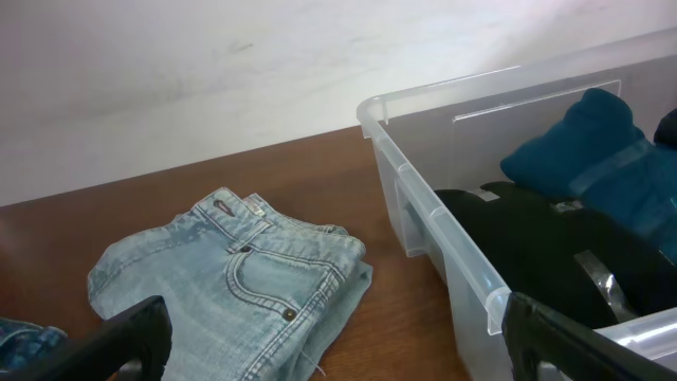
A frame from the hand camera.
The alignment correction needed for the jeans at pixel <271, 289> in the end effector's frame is 5 cm left and 12 cm down.
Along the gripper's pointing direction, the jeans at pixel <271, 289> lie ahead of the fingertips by 14 cm.
